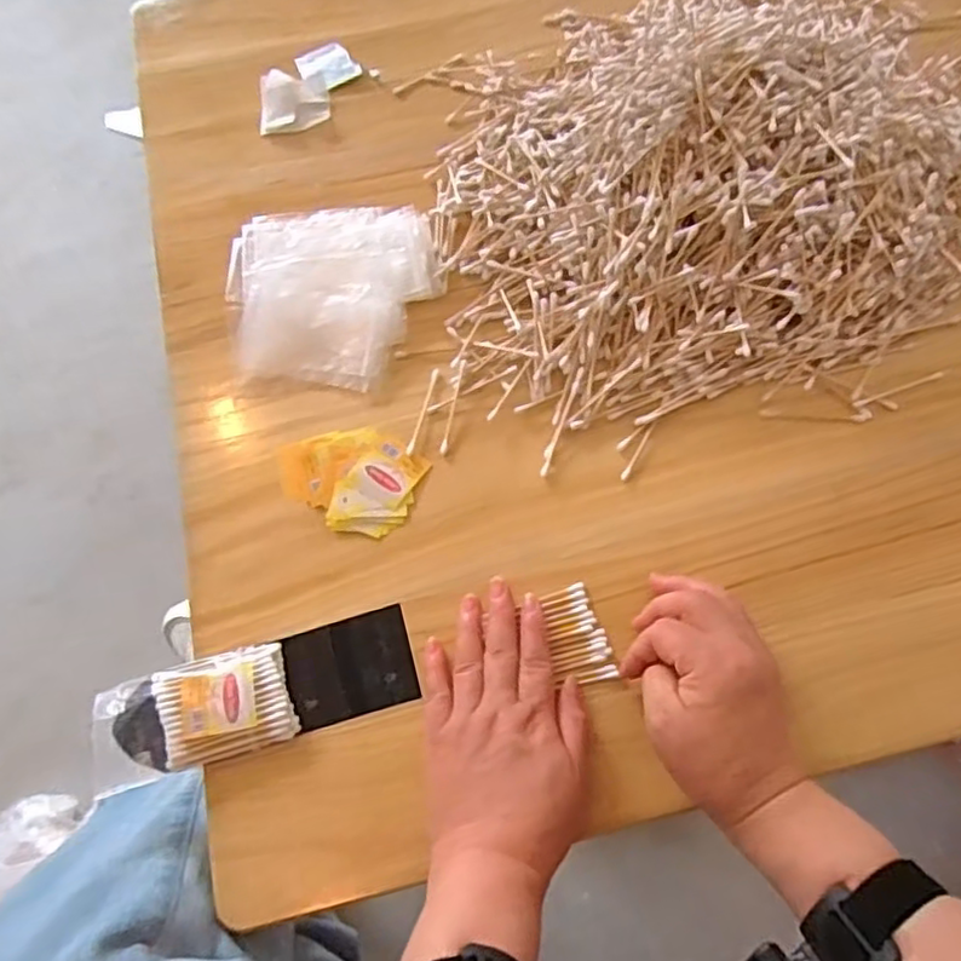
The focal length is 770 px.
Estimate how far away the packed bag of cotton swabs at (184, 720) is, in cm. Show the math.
Edge pixels: (93, 746), (287, 686)
True size ≈ 12.2 cm
Size in pixels = √((287 - 93)² + (746 - 686)²) = 203 px
Distance from the camera = focal length · true size / size in pixels = 770 · 12.2 / 203 = 46.3 cm
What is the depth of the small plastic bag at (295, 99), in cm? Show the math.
Edge pixels: (260, 102), (330, 103)
True size ≈ 6.1 cm
Size in pixels = √((330 - 260)² + (103 - 102)²) = 70 px
Distance from the camera = focal length · true size / size in pixels = 770 · 6.1 / 70 = 67.1 cm
